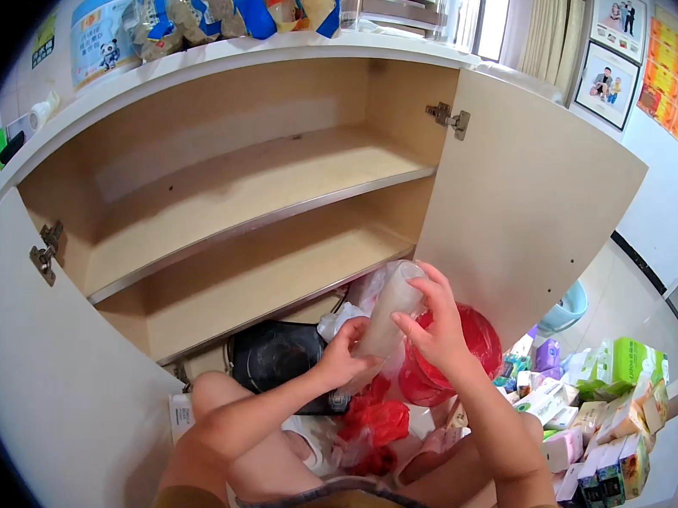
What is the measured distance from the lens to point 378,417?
57.8 centimetres

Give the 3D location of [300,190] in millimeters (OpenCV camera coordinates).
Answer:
(-69, -112, 451)

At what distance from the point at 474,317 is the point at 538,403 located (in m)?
0.306

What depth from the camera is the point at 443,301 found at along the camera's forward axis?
11.27 inches

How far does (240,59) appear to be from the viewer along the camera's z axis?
0.239 m

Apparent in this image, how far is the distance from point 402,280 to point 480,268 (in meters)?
0.342

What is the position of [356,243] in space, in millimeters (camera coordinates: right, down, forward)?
(47, -29, 707)

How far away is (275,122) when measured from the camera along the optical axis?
0.581 metres

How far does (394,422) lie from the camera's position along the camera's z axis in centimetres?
58.1

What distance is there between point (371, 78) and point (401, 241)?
468mm

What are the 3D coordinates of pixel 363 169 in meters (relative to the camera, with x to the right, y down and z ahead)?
(0.046, -0.166, 0.497)

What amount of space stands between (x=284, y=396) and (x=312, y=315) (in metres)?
0.471

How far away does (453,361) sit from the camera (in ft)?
0.897

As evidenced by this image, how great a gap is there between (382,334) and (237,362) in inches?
18.92

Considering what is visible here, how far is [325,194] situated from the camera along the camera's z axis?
44.5 cm

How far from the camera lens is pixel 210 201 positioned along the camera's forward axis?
43.1 cm

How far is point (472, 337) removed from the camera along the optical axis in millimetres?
593
